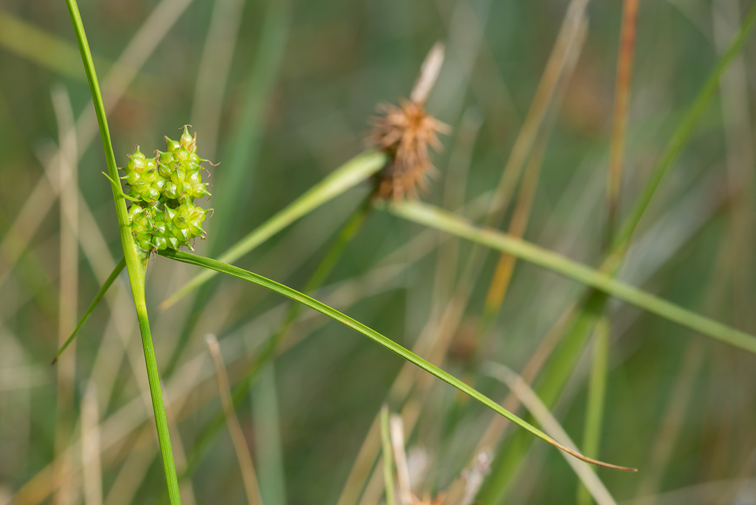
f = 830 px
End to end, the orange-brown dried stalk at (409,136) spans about 21 millimeters.
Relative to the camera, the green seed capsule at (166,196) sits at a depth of 79 millimeters.
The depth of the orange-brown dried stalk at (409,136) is 106 millimeters.
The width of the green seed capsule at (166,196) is 7 millimeters.
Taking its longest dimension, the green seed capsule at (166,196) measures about 12 millimeters.
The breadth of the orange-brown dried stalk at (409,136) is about 9 millimeters.
